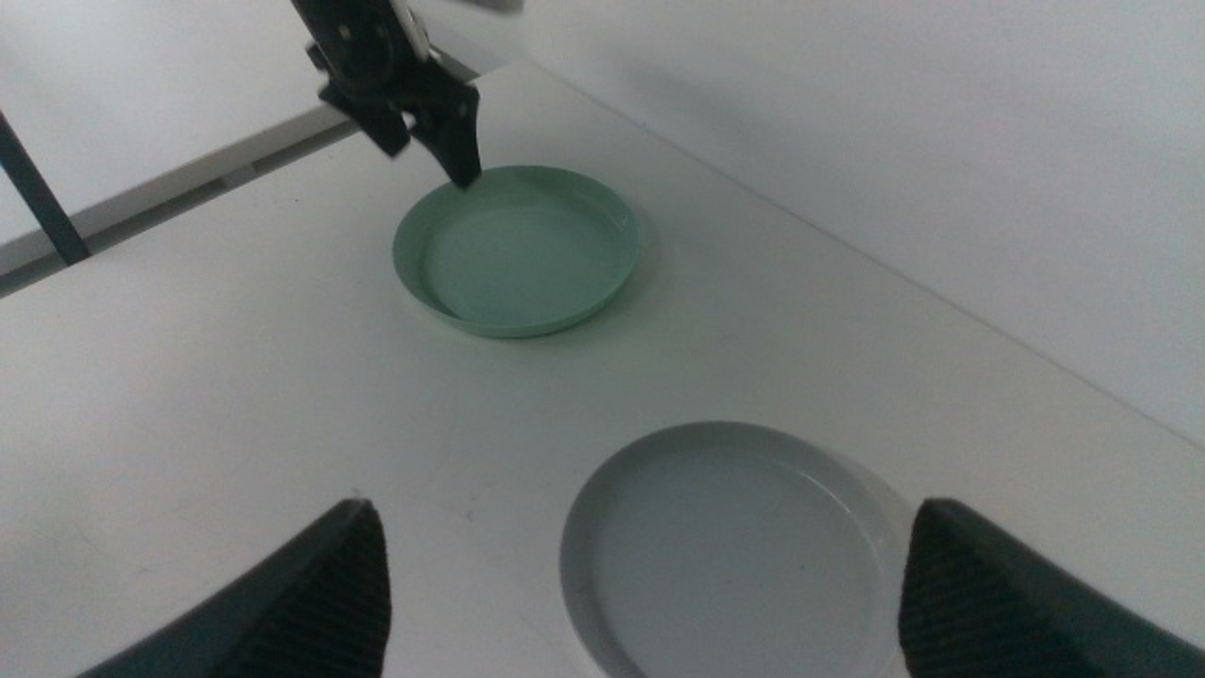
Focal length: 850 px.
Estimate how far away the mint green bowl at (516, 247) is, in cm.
65.1
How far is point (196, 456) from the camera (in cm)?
53.2
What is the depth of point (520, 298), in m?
0.63
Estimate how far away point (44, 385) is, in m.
0.57
